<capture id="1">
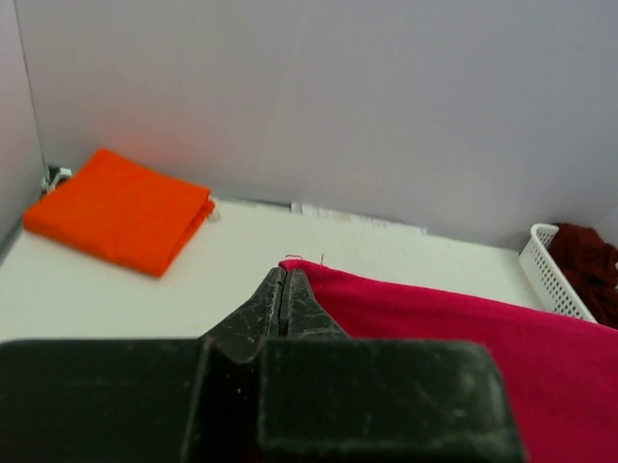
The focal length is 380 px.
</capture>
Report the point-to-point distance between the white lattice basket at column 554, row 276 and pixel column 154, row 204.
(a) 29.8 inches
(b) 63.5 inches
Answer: (a) 29.8 inches
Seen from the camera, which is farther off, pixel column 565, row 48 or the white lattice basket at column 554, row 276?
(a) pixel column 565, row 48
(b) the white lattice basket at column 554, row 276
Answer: (b) the white lattice basket at column 554, row 276
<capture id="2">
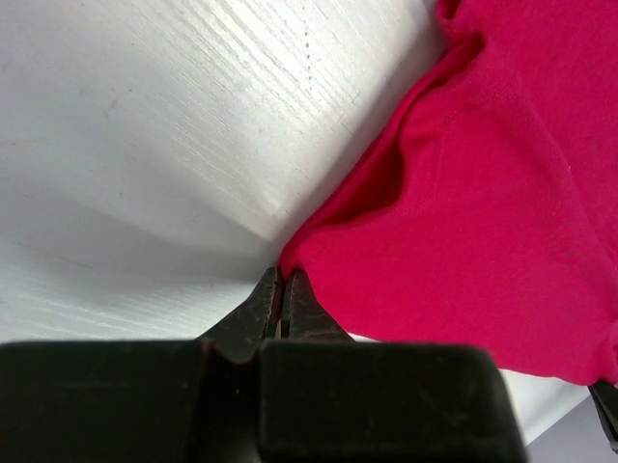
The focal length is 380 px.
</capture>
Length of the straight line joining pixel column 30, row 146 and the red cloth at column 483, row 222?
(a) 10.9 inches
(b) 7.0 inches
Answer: (b) 7.0 inches
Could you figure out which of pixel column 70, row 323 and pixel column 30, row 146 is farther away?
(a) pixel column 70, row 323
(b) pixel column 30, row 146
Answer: (a) pixel column 70, row 323
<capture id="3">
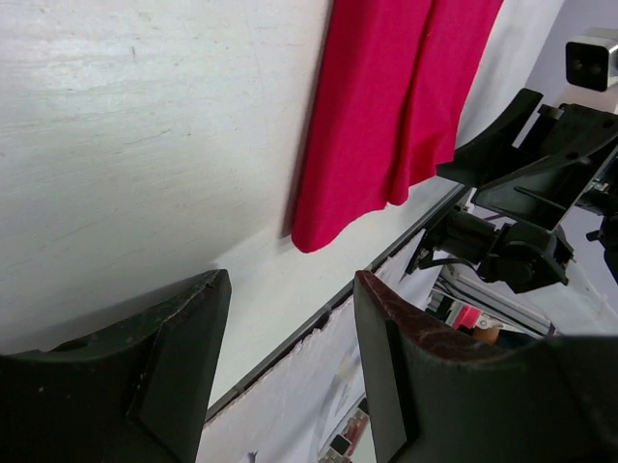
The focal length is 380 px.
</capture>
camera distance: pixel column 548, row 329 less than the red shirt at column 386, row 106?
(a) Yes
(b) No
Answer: (b) No
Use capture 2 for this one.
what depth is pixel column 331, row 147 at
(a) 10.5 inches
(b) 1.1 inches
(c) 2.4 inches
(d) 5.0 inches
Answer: (d) 5.0 inches
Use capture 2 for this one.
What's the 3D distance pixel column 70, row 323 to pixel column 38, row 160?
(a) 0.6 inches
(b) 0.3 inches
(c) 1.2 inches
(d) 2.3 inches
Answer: (d) 2.3 inches
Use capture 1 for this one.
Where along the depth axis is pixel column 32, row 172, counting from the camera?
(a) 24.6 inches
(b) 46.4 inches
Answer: (a) 24.6 inches
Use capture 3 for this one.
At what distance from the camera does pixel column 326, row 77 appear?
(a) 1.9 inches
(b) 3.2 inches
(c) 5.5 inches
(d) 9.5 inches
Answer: (c) 5.5 inches
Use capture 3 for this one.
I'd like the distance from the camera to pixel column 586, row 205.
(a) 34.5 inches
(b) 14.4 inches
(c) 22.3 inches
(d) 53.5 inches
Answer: (b) 14.4 inches
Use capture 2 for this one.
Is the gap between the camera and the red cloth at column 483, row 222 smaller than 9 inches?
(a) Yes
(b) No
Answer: (a) Yes
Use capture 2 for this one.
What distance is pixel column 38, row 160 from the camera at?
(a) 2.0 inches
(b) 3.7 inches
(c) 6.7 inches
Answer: (b) 3.7 inches
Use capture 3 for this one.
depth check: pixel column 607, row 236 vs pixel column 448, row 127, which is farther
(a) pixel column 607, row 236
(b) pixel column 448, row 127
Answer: (a) pixel column 607, row 236
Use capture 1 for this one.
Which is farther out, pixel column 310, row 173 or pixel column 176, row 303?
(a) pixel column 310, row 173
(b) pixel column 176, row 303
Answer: (a) pixel column 310, row 173
